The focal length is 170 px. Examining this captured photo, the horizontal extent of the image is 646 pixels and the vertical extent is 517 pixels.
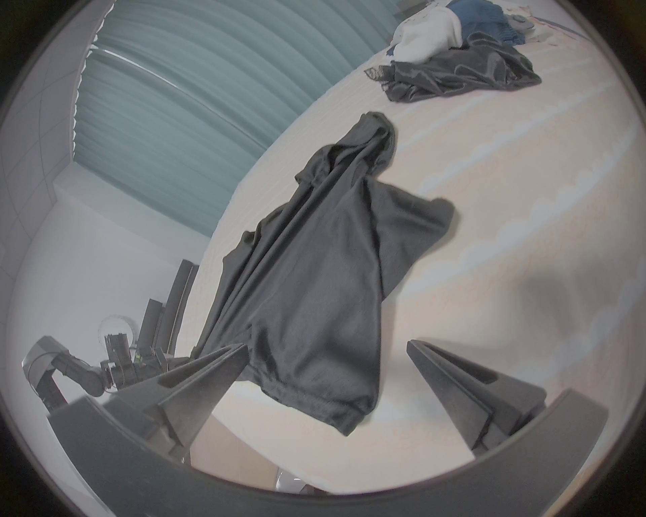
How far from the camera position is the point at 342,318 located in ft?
0.415

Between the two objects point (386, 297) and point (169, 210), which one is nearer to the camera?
point (386, 297)

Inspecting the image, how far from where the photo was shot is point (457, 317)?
0.081 m

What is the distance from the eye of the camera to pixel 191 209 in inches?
73.84

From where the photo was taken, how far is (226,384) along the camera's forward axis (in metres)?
0.066

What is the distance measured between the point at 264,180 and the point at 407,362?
0.673m

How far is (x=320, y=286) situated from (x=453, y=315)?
107 mm

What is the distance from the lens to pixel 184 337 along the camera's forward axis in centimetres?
57.0

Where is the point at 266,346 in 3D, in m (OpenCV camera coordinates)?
(-0.059, 0.092, 0.166)

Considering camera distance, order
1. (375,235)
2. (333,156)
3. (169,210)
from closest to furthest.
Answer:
(375,235), (333,156), (169,210)

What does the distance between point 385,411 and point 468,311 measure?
78mm

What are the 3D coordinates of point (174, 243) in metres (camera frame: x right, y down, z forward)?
(-1.996, -0.198, 1.906)

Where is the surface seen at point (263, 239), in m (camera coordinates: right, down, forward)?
(-0.117, -0.037, 0.332)

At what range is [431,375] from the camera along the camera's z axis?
6.2 centimetres

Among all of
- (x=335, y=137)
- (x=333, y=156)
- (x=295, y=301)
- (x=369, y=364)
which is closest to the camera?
(x=369, y=364)

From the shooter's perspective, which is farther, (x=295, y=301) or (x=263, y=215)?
(x=263, y=215)

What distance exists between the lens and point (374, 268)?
122mm

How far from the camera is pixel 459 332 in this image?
77mm

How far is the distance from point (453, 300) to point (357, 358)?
2.81 inches

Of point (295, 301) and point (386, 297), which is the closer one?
point (386, 297)

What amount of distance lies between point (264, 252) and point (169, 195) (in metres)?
2.391

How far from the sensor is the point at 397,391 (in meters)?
0.084

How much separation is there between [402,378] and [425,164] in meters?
0.176
